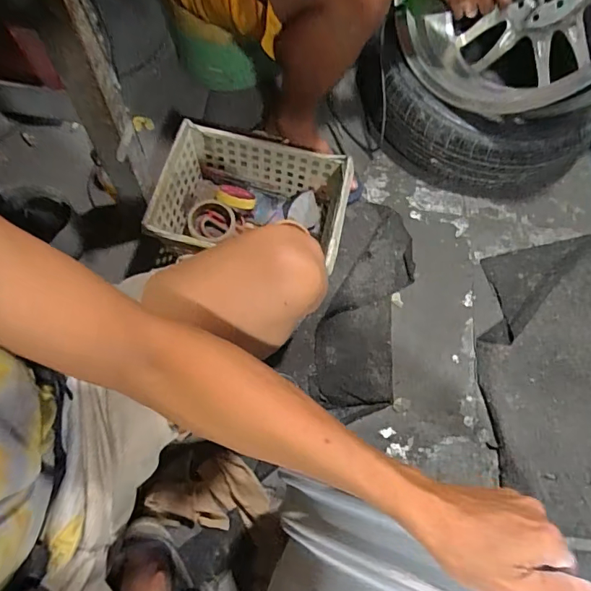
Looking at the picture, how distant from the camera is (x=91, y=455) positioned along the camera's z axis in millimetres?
433

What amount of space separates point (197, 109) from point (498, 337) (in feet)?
3.108

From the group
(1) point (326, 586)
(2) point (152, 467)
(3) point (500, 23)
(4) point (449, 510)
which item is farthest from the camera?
(3) point (500, 23)

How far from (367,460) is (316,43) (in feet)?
1.886

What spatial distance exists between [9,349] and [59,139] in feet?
2.818

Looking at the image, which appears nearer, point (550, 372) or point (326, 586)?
point (326, 586)

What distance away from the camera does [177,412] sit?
13.70 inches

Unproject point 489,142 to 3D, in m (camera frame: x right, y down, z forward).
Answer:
(0.375, -0.295, 0.861)

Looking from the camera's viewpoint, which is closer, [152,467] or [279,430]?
[279,430]

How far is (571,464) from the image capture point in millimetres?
765

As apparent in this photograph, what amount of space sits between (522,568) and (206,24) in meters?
1.025

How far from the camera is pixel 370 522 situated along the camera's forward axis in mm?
393

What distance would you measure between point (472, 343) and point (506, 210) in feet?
1.036

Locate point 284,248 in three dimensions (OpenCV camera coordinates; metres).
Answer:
(-0.010, -0.043, 0.411)

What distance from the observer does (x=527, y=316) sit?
2.839ft

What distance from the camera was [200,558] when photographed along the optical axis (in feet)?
2.304

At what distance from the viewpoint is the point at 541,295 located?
2.907 ft

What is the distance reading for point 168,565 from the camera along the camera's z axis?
0.627 m

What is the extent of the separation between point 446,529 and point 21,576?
334 millimetres

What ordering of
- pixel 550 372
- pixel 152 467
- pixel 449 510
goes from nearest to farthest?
1. pixel 449 510
2. pixel 152 467
3. pixel 550 372

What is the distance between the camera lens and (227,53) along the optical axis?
3.124 ft

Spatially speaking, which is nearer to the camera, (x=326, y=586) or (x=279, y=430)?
(x=279, y=430)

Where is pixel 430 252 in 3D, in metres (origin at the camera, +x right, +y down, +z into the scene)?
(0.278, -0.088, 0.916)
